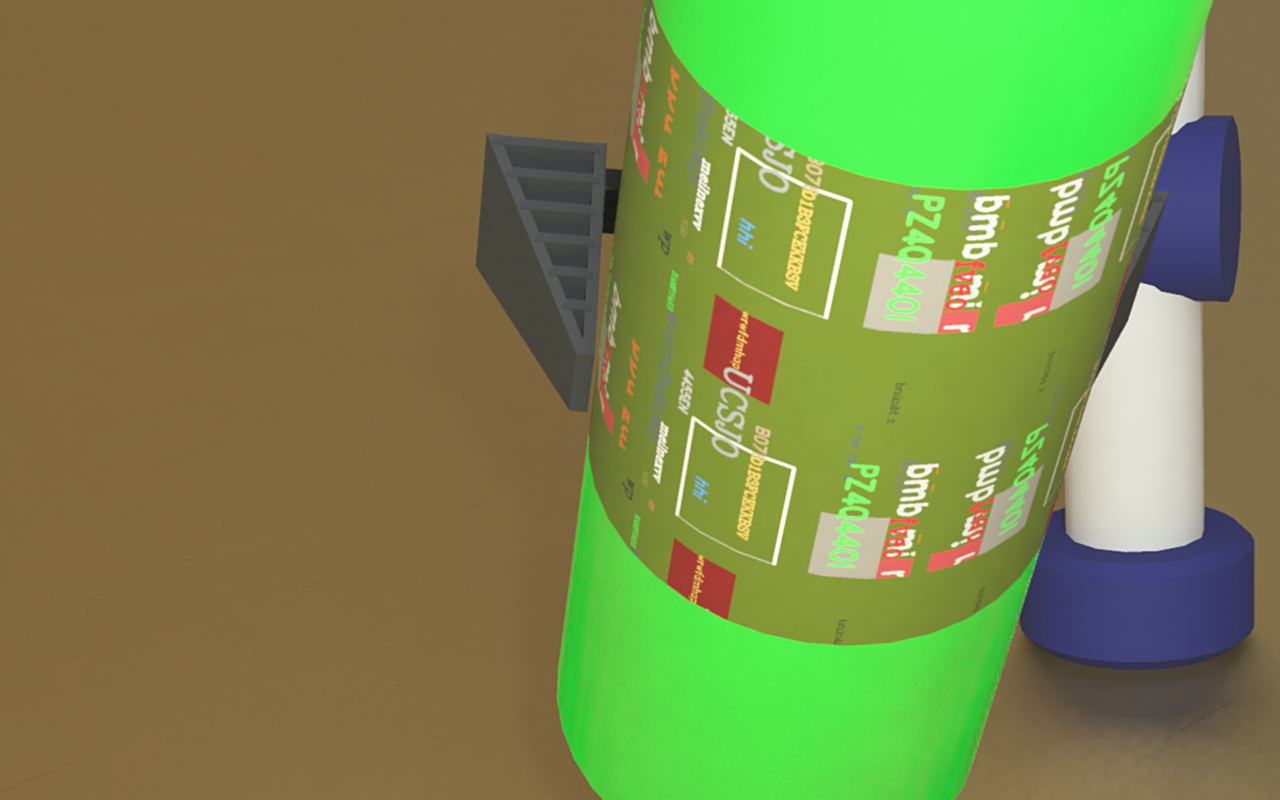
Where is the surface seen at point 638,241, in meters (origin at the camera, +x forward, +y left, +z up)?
(0.511, 0.000, 0.026)

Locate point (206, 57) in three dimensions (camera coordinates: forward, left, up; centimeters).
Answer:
(231.9, 32.8, 25.9)

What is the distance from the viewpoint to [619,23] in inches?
93.24

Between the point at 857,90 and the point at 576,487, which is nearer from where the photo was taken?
the point at 857,90

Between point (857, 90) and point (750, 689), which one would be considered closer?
point (857, 90)

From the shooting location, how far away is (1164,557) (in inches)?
37.53

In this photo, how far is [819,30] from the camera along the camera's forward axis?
44.5 cm

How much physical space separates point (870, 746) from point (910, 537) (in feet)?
0.209

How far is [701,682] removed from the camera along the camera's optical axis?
22.22 inches

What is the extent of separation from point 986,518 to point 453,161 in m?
1.343

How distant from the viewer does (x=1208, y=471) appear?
3.792ft

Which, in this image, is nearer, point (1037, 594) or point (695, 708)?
point (695, 708)

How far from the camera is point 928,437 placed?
0.505 m

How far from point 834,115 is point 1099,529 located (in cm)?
52.8

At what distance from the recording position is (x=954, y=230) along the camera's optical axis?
1.533ft

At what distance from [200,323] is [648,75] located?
101.5 cm

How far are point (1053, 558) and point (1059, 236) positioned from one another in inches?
19.55

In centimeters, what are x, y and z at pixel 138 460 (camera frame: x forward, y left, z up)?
(125.4, 20.5, -2.5)

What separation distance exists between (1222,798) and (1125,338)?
156mm

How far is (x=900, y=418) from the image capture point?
0.500 m

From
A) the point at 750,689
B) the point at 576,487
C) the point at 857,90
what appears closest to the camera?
the point at 857,90

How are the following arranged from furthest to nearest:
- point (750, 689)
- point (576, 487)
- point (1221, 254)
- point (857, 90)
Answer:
point (576, 487) > point (1221, 254) > point (750, 689) > point (857, 90)

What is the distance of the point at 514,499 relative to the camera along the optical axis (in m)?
1.172
